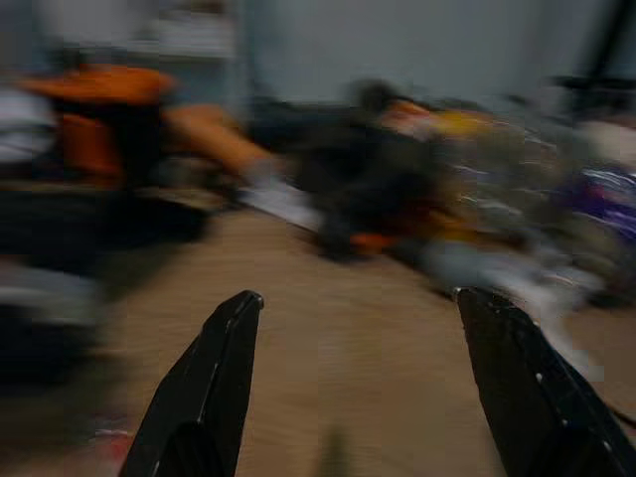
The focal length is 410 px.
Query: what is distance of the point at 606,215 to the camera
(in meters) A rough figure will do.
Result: I'd estimate 0.23 m.
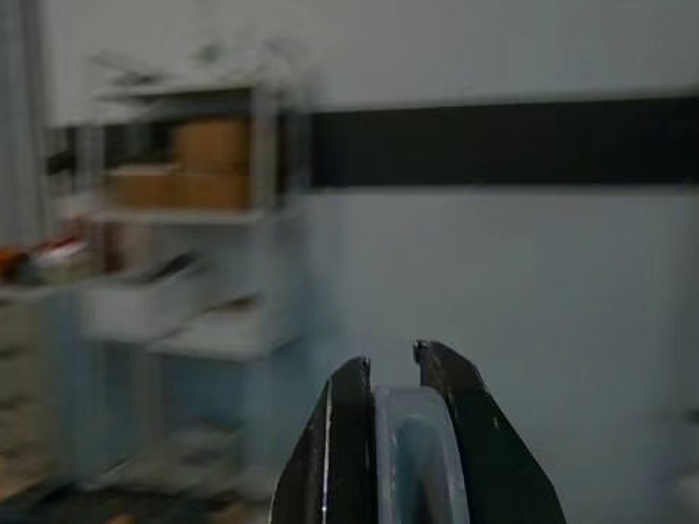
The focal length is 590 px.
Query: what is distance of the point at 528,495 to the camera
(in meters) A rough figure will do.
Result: I'd estimate 0.07 m.
